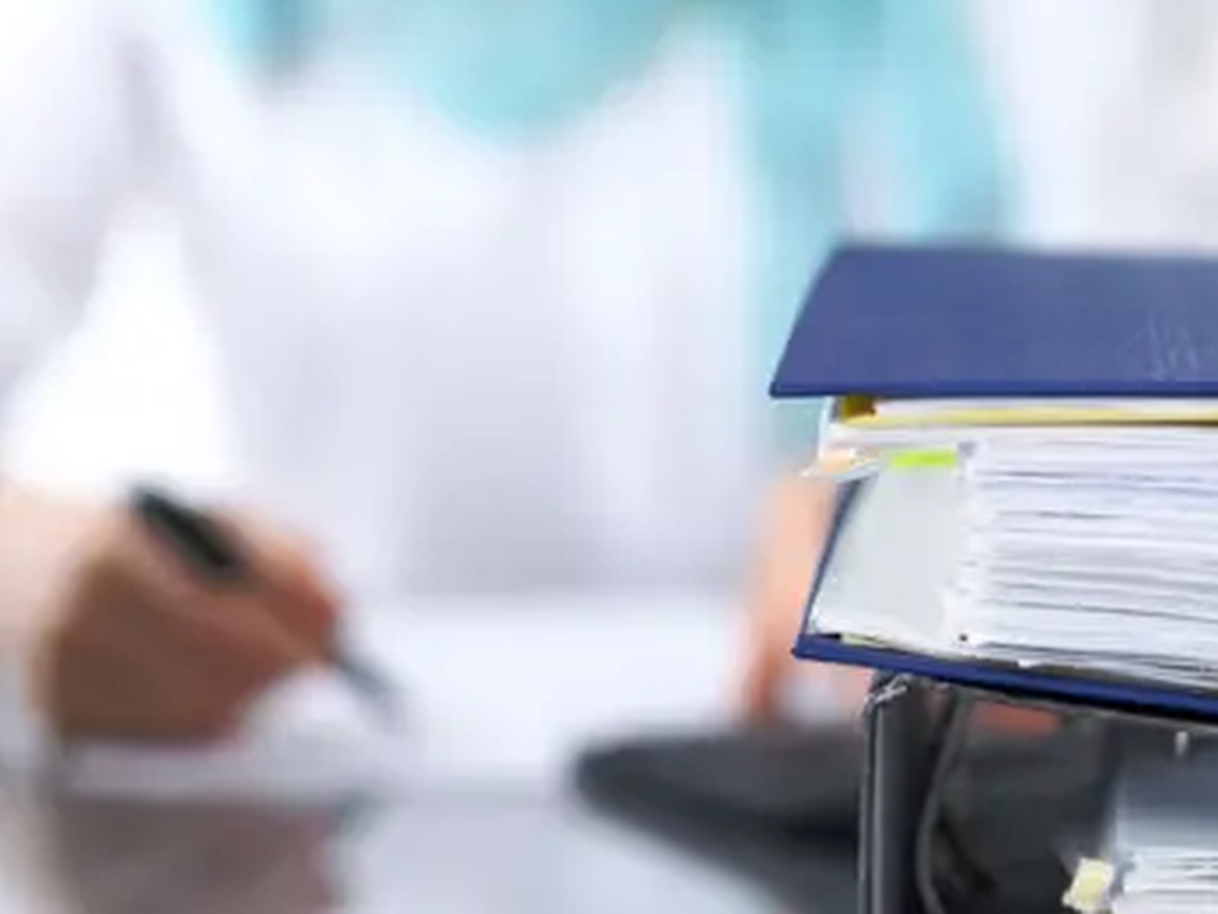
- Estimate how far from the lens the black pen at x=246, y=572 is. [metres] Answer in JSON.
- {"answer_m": 1.41}
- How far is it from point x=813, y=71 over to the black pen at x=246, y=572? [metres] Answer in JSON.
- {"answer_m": 0.35}
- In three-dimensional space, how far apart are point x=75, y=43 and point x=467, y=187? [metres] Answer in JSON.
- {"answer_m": 0.17}
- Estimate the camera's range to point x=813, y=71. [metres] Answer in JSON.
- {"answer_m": 1.61}
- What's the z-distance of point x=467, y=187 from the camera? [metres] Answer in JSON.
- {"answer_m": 1.60}
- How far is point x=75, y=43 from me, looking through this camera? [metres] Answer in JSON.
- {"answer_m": 1.60}
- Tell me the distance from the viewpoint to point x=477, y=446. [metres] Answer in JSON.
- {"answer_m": 1.61}
